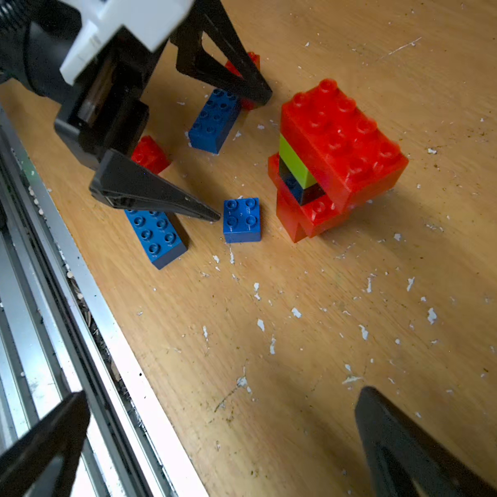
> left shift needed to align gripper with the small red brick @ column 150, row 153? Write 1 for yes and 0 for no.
1
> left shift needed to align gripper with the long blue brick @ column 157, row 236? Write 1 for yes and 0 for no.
1
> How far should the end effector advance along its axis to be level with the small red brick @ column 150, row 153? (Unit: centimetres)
Estimated 23.0 cm.
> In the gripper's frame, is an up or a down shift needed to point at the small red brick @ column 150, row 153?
It's up.
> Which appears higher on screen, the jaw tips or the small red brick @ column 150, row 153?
The small red brick @ column 150, row 153 is higher in the photo.
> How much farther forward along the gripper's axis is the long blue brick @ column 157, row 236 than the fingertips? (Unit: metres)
0.162 m.
